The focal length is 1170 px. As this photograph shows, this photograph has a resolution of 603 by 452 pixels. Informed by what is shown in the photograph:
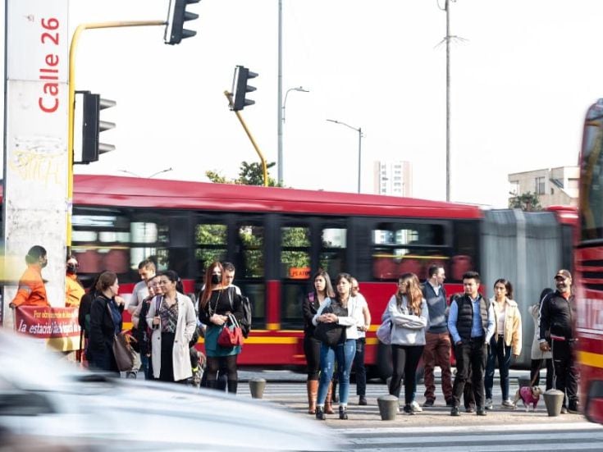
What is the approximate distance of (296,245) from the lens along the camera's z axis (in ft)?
63.3

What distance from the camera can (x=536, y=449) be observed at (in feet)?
36.7

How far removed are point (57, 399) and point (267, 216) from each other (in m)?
15.5

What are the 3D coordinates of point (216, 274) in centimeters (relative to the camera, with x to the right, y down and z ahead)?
(-90, 52, 1253)

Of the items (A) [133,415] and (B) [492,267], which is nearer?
(A) [133,415]

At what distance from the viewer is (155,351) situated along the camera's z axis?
11386 millimetres

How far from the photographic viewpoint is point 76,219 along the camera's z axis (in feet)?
58.8

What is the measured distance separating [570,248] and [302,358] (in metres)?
5.51

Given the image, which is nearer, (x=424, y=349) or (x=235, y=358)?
(x=235, y=358)

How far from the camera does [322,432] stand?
4449 mm

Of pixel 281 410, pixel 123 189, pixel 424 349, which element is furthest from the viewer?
pixel 123 189

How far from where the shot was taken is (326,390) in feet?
43.8

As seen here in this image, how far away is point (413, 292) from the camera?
552 inches

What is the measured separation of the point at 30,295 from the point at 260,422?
26.1 feet

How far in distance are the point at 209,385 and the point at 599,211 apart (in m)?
5.00

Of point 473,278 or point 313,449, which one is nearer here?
point 313,449

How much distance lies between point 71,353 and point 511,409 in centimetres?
578

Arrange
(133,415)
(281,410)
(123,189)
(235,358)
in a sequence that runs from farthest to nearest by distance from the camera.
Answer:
(123,189), (235,358), (281,410), (133,415)

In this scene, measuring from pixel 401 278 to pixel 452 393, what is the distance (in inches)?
60.9

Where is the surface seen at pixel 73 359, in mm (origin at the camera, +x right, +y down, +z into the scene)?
(-2469, 1448, 12763)

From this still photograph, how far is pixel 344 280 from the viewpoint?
13.5 metres

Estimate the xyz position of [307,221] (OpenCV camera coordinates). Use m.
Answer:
(0.10, -0.07, 19.40)

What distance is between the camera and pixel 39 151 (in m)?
12.0
